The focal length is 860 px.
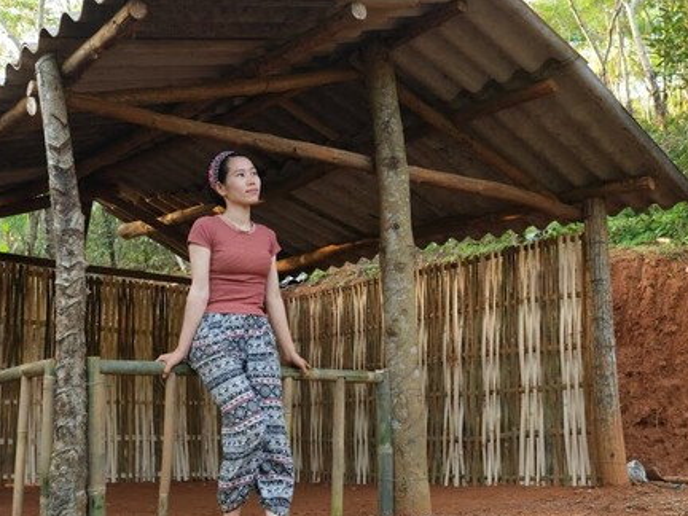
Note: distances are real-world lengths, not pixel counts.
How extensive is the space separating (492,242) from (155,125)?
8.09 meters

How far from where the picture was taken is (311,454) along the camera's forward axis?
796cm

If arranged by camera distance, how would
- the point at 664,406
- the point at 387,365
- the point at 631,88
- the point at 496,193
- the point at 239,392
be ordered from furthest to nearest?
the point at 631,88
the point at 664,406
the point at 496,193
the point at 387,365
the point at 239,392

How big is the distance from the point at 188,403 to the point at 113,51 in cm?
468

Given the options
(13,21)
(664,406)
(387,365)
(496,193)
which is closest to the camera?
(387,365)

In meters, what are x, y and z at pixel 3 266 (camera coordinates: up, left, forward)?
(-0.08, 2.88, 7.43)

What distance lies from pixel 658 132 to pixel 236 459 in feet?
31.9

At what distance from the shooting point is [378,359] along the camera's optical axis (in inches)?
302

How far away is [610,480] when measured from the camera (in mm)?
6049

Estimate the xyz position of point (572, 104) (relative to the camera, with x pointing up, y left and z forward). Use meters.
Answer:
(1.05, -1.57, 5.85)

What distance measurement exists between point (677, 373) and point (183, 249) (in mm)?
4879

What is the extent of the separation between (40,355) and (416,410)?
3932 millimetres

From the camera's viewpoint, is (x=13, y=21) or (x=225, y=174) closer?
(x=225, y=174)

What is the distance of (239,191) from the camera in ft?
13.8

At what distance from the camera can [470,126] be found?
6296mm

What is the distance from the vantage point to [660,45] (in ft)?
38.3

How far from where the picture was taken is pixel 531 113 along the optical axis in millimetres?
6041

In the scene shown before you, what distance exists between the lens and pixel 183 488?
7417mm

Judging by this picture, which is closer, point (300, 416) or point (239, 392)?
point (239, 392)

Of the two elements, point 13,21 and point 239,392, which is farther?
point 13,21

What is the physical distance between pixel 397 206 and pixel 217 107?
1596mm

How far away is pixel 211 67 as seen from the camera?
17.3 ft

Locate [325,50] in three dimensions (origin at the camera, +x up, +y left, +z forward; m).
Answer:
(1.26, 0.11, 5.25)
